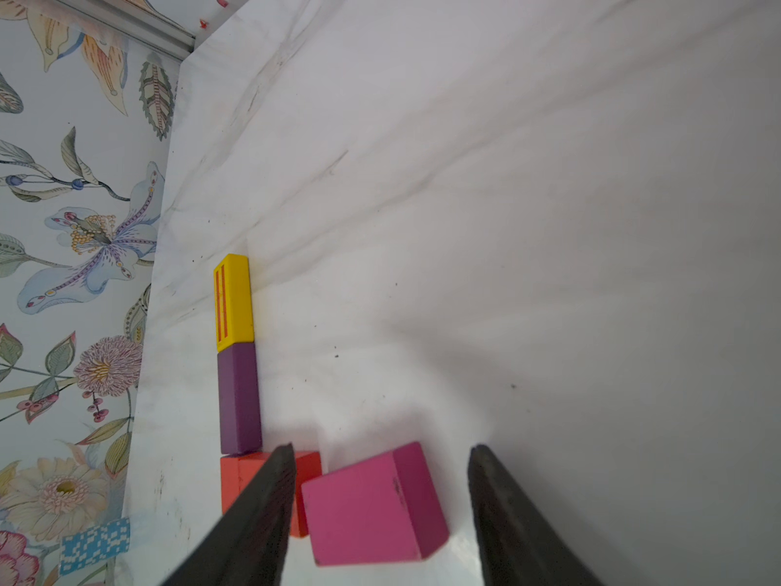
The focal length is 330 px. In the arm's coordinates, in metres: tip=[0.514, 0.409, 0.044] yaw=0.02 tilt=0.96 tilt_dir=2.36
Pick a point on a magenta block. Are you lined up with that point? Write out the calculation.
Magenta block: at (363, 508)
Going straight down, the gripper lands at: (424, 451)
Error right in the image ≈ -0.018 m
Error up in the image ≈ -0.020 m
Image right, in the arm's axes = (cos(yaw), sin(yaw)) = (cos(0.02), sin(0.02)) = (1.000, 0.020)
Image up, in the arm's axes = (-sin(yaw), cos(yaw)) = (-0.020, 1.000)
Move = error right * image right + error up * image up = -0.018 * (1.000, 0.020) + (-0.020) * (-0.020, 1.000) = (-0.018, -0.020) m
Target = tip + move = (0.514, 0.409) + (-0.018, -0.020) = (0.496, 0.389) m
Length of the move = sqrt((-0.018)^2 + (-0.020)^2) = 0.027 m
Lined up (within 0.02 m)? 0.027 >= 0.02, so no
